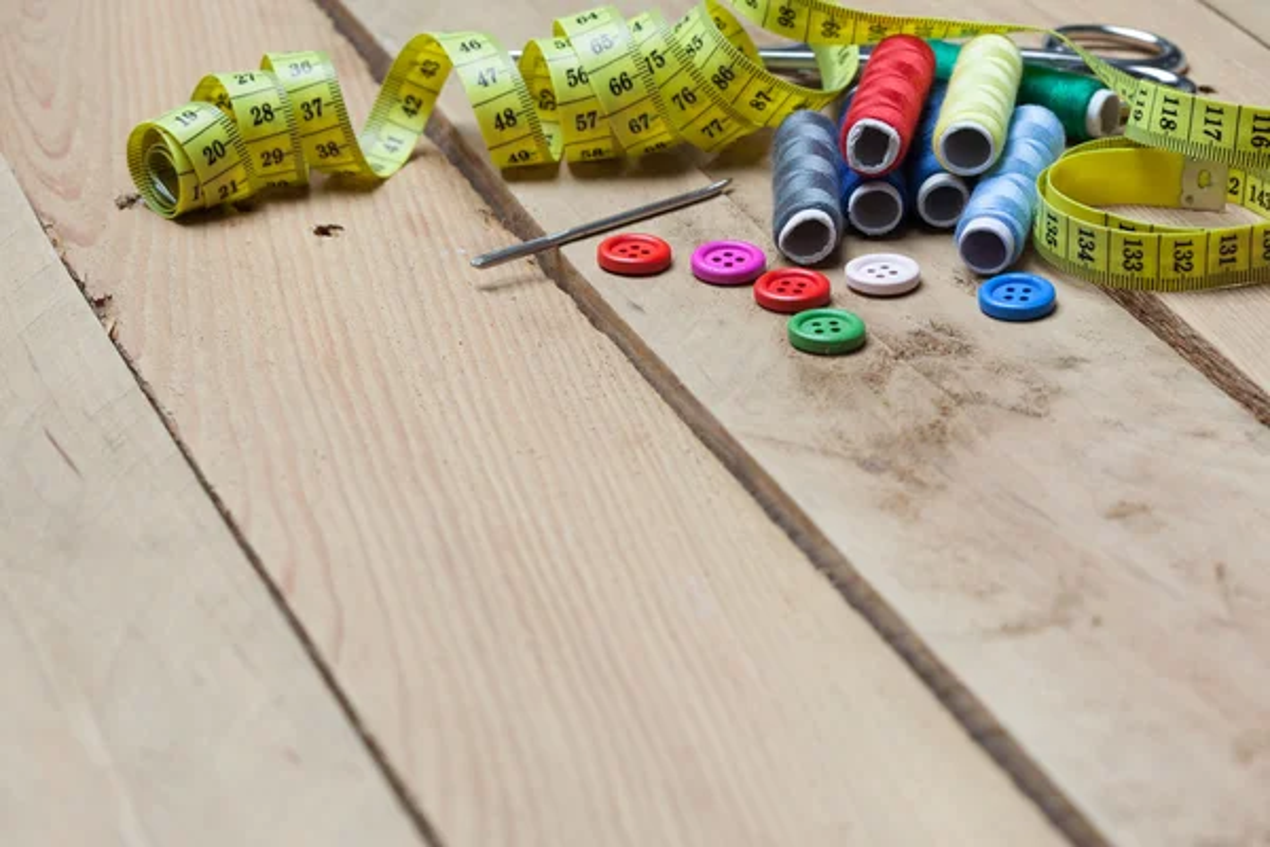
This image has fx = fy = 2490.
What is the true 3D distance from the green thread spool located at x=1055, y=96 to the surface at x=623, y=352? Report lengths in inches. Roughly 6 in
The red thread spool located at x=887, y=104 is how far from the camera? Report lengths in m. Roughly 0.58 m
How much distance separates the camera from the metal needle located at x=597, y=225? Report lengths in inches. Roughly 23 in
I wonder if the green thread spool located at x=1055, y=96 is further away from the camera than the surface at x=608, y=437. Yep
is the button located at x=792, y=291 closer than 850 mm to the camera Yep
